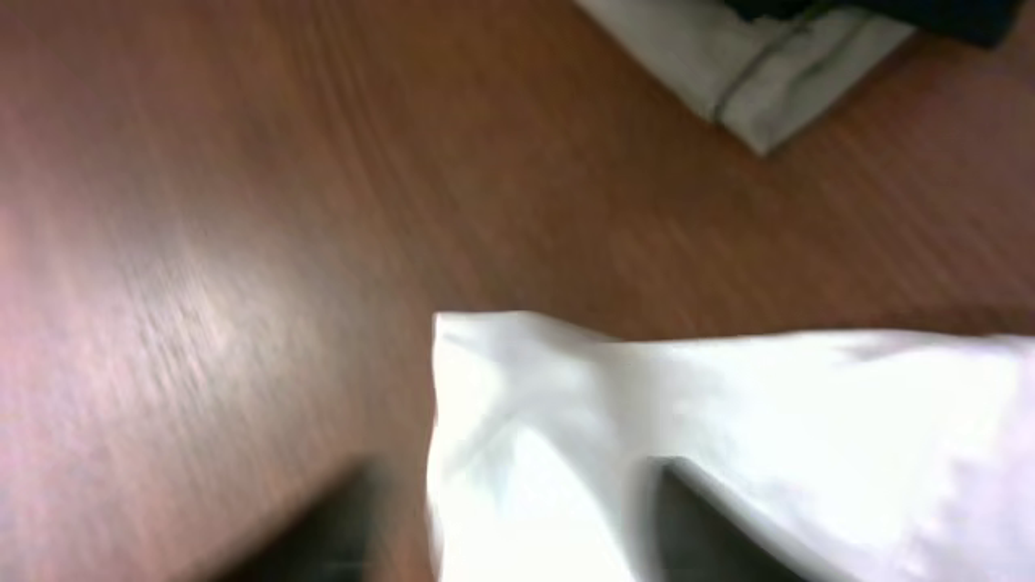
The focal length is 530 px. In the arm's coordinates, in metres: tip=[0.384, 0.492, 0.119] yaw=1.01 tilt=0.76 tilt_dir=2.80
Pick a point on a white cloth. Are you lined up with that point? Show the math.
White cloth: pixel (853, 434)
Where the gripper would land if lowered straight down: (576, 467)
Gap right in the picture ≈ 0.103 m
Gap up in the picture ≈ 0.013 m
Picture right, in the arm's axes = (cos(yaw), sin(yaw)) = (cos(1.01), sin(1.01)) = (0.532, 0.847)
Picture up, in the arm's axes = (-sin(yaw), cos(yaw)) = (-0.847, 0.532)
Move = gap right * picture right + gap up * picture up = 0.103 * (0.532, 0.847) + 0.013 * (-0.847, 0.532) = (0.044, 0.094) m
New position = tip + move = (0.384, 0.492) + (0.044, 0.094) = (0.428, 0.586) m
Distance to move = sqrt(0.044^2 + 0.094^2) = 0.104 m
Lined up (within 0.02 m)? 0.104 >= 0.02, so no
